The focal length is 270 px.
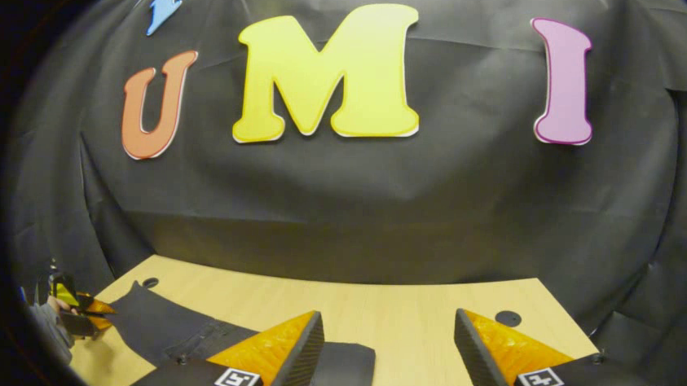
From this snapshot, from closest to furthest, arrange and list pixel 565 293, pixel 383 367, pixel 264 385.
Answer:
1. pixel 264 385
2. pixel 383 367
3. pixel 565 293

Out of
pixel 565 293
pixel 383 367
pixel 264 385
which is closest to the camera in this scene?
pixel 264 385

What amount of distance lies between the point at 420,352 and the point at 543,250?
400mm

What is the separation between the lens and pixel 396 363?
37.1 centimetres

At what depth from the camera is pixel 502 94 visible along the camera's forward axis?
1.406 feet

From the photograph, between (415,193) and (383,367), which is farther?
(415,193)

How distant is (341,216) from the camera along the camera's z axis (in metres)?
0.580

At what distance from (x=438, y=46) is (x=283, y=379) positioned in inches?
23.83

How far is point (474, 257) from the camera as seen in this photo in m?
0.539

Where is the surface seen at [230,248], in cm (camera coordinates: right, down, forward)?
(-31.9, 16.6, 67.0)

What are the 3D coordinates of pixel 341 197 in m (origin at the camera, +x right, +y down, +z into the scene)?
(-0.006, 0.011, 0.566)

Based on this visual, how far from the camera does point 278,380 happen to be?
0.229ft

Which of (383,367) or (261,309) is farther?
(261,309)

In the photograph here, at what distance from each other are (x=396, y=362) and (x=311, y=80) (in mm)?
657

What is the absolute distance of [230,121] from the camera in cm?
57.4

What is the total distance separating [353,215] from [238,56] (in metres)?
0.522

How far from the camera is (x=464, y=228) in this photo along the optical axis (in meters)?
0.527

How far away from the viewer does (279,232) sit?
624mm

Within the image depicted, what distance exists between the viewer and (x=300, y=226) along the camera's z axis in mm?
608

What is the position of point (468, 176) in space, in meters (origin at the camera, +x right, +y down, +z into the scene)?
(0.251, -0.042, 0.492)

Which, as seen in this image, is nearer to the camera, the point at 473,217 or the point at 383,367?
the point at 383,367

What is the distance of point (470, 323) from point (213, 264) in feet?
2.560

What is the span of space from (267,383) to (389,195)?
0.495m
